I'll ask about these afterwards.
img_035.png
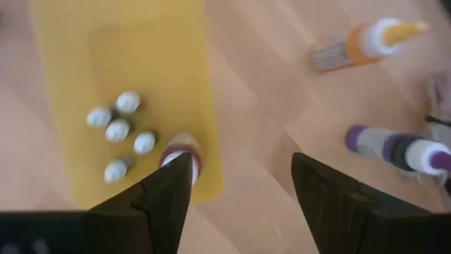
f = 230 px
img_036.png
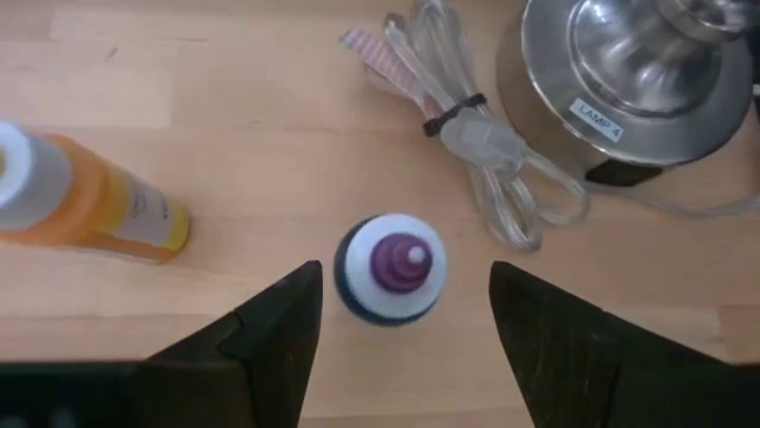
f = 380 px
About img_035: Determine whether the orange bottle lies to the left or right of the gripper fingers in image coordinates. right
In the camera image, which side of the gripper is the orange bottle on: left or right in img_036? left
